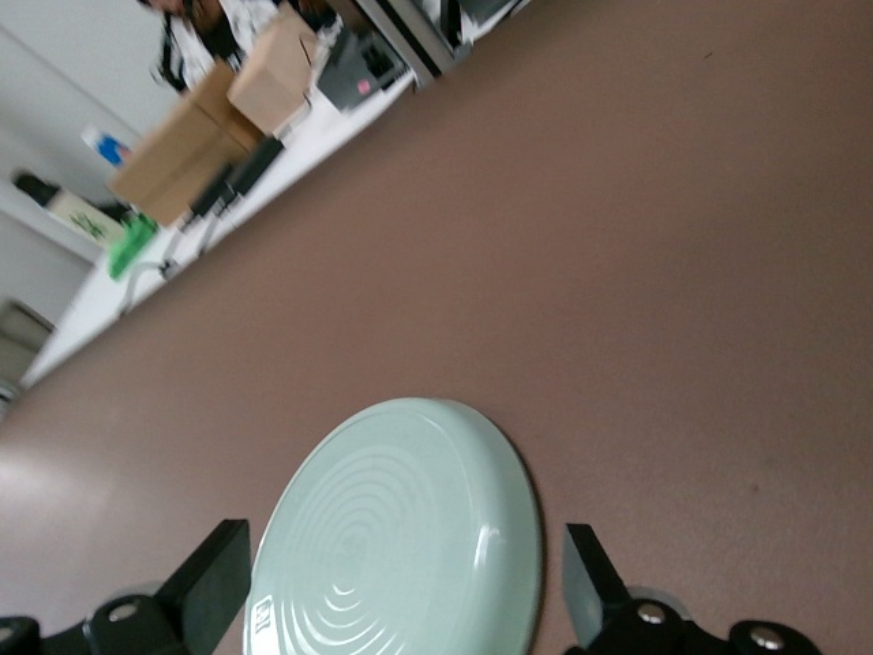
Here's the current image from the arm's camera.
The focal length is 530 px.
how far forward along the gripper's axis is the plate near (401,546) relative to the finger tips Approx. 72mm
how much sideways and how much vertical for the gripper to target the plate Left by 8mm, down by 41mm
